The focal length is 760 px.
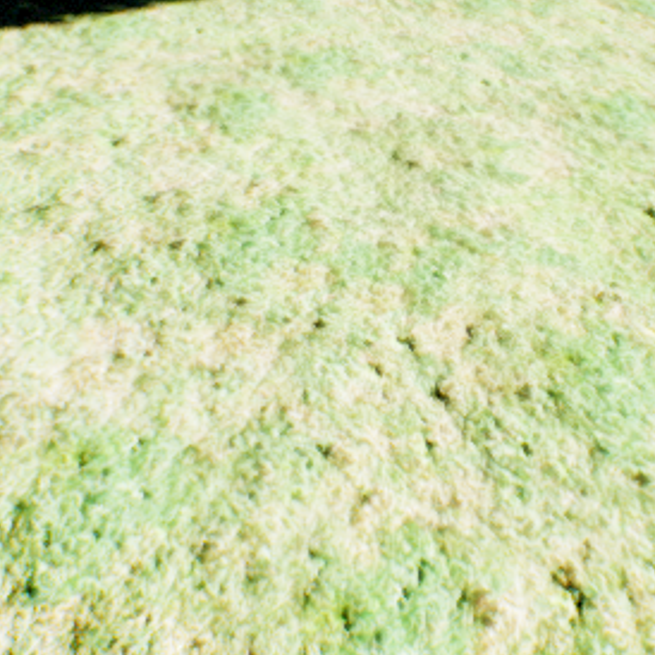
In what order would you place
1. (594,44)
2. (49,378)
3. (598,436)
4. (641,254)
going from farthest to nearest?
(594,44), (641,254), (49,378), (598,436)

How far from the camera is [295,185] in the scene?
3594 mm

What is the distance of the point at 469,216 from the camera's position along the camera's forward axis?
3.43 metres

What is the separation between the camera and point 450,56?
16.2 feet

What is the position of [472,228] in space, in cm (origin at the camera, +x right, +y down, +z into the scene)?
(66, -46, 335)

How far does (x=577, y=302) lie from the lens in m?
2.97

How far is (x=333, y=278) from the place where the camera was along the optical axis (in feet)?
10.1

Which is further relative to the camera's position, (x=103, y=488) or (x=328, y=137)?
(x=328, y=137)

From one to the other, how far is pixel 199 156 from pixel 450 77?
1.81 metres

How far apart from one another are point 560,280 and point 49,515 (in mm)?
1987

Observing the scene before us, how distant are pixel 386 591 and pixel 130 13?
456 cm

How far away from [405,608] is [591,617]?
476 mm

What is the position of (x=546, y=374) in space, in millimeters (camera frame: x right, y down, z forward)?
(778, 150, 2677)

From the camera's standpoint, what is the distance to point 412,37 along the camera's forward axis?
17.0 feet

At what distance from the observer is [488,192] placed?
3.59m

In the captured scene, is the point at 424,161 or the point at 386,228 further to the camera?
the point at 424,161

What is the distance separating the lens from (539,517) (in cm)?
225

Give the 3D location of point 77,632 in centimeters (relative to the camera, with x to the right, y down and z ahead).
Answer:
(-56, 69, 204)

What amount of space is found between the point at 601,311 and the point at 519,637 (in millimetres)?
1369

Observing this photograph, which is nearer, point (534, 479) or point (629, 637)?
point (629, 637)

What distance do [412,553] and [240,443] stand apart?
0.62 metres

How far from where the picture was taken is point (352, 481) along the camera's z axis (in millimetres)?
2350

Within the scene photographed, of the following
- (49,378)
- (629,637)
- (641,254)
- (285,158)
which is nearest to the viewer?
(629,637)
